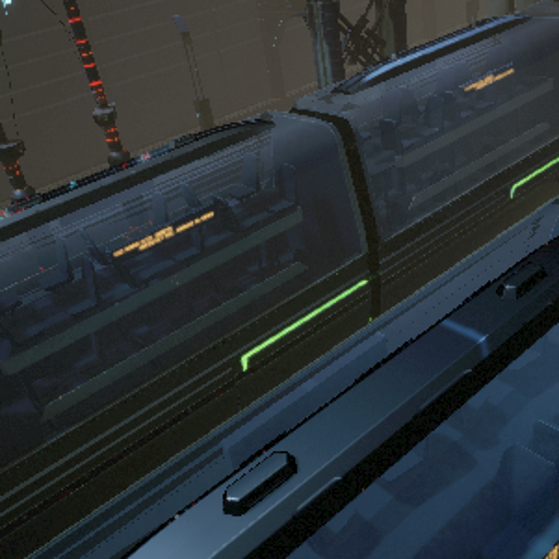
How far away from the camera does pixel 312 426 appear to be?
4.03 meters

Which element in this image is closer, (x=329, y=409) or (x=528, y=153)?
(x=329, y=409)

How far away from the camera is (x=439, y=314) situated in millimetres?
15076

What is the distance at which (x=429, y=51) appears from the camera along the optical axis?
1284 cm

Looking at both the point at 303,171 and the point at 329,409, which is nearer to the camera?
the point at 329,409

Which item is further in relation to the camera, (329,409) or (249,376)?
(249,376)

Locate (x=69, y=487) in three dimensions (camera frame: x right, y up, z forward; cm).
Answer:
(-330, -323, 938)

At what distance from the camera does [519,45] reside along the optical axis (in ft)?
52.9

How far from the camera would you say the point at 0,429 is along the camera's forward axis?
1037cm

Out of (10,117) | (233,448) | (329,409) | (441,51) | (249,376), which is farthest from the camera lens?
(10,117)

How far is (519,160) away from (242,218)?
7562 millimetres

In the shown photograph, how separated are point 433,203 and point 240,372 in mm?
6412

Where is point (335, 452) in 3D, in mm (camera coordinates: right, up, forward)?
(346, -1079, 3818)

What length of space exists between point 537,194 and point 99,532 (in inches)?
514

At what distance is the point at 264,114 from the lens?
93.9ft

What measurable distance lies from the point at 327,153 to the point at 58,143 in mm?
17490

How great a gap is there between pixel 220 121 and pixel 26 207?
21.2 m

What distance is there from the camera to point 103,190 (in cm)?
918

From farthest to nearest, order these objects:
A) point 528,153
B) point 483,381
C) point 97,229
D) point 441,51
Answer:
point 97,229 > point 528,153 > point 441,51 > point 483,381

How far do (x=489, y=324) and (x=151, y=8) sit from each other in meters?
25.0

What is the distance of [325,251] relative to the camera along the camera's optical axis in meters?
12.9

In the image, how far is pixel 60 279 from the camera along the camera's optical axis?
32.9 feet

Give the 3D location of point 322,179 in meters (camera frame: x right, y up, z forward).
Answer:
(0.84, 2.04, 11.83)
